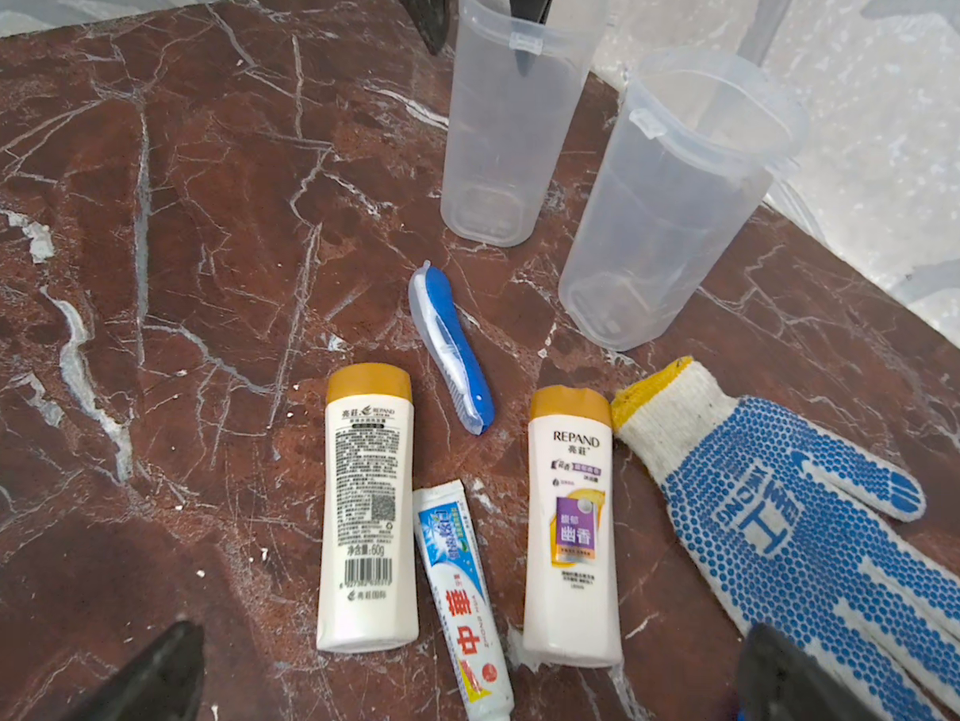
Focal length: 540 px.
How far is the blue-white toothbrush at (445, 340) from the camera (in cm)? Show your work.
Physical span ≈ 10.3 cm
Opposite edges: (419, 268), (481, 434)
Span in the image = √((481 - 419)² + (434 - 268)²) = 177 px
Distance = focal length × physical span / span in the image = 540 × 10.3 / 177 = 31.4 cm
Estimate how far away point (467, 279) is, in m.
0.346
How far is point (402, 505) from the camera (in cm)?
23.4
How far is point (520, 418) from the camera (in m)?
0.294
